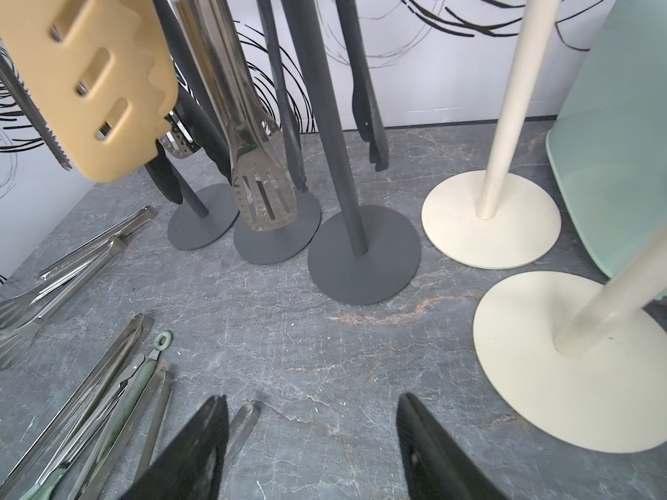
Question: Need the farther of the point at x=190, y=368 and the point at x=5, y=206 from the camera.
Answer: point at x=5, y=206

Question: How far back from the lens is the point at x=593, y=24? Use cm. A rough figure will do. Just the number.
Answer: 36

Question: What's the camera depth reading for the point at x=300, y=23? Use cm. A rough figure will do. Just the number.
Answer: 17

